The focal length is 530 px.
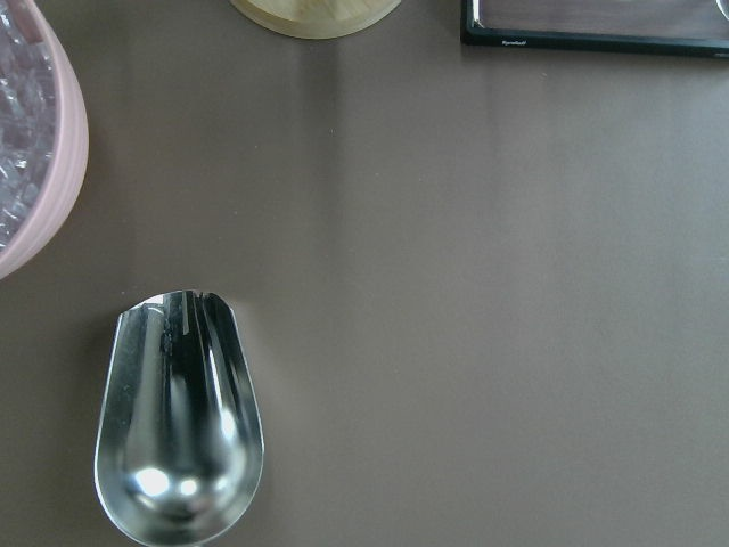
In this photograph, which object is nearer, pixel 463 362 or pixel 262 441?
pixel 262 441

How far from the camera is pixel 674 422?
0.355m

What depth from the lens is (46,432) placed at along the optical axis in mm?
338

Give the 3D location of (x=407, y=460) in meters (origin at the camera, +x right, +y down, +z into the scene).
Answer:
(0.027, 0.125, 0.347)

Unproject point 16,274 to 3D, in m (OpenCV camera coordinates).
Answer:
(-0.225, 0.001, 0.338)

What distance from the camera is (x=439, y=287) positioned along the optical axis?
34.8 cm

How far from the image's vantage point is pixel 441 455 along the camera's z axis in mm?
348

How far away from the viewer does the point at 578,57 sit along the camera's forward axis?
0.352m

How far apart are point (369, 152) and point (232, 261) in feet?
0.376

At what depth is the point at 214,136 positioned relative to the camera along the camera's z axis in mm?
343

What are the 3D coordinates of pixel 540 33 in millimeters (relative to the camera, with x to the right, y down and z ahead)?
(115, -157, 346)

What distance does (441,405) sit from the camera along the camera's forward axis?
34.8cm

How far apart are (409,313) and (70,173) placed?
213 millimetres

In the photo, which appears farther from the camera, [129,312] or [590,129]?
[590,129]

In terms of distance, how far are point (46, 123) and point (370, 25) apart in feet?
0.675

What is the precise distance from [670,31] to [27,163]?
412mm

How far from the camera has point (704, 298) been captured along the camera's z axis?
1.166 ft

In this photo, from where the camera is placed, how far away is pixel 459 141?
348mm

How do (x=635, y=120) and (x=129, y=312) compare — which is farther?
(x=635, y=120)

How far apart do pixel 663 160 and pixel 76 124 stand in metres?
0.362

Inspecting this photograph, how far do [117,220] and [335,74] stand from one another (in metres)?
0.170
